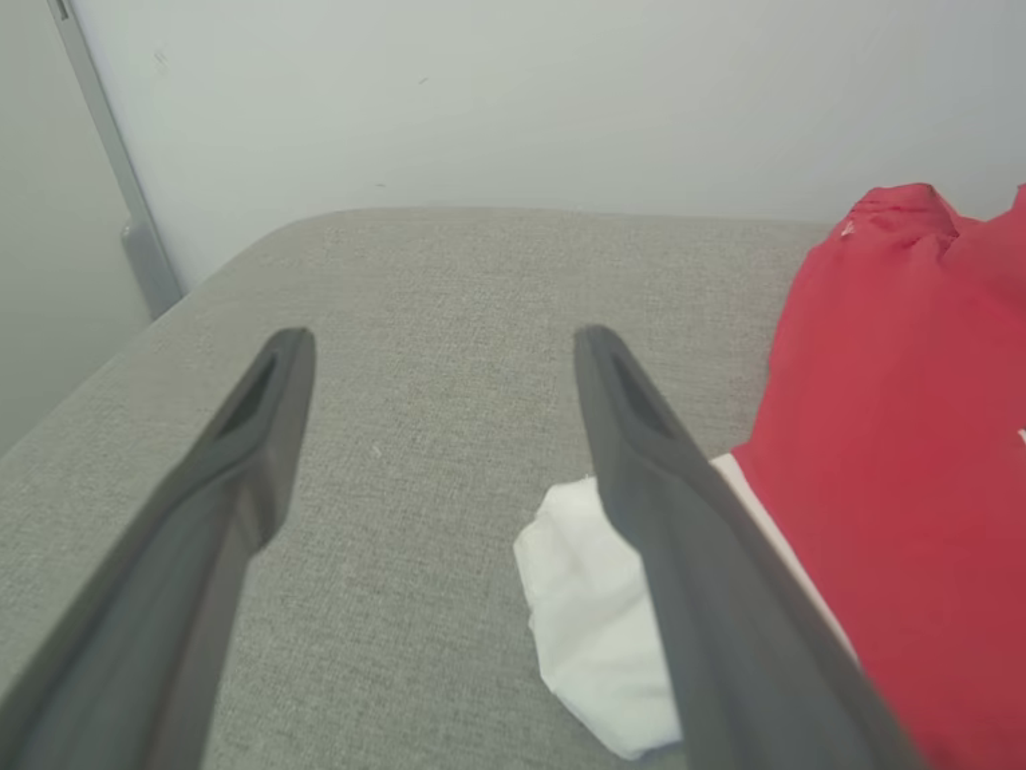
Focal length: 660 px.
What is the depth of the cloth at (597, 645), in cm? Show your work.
Real size ≈ 8.1 cm
Opposite edges: (560, 485), (624, 758)
Apparent size = √((624 - 560)² + (758 - 485)²) = 280 px
Depth = focal length × real size / apparent size = 660 × 8.1 / 280 = 19.1 cm
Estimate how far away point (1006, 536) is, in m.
0.200
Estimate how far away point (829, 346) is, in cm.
28.4
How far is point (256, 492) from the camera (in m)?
0.080
